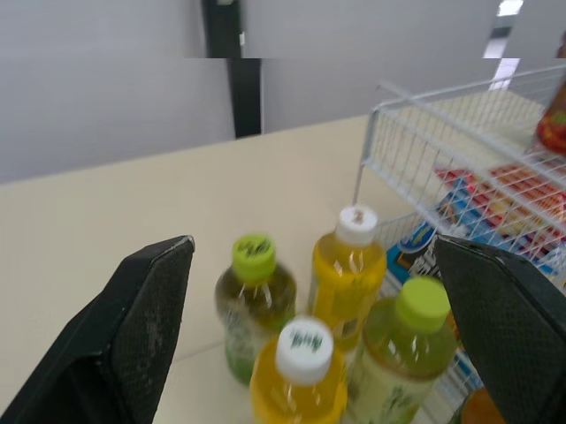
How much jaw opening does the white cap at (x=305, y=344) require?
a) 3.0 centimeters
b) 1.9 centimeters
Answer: a
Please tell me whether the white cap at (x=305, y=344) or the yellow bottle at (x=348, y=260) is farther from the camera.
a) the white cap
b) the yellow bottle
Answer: b
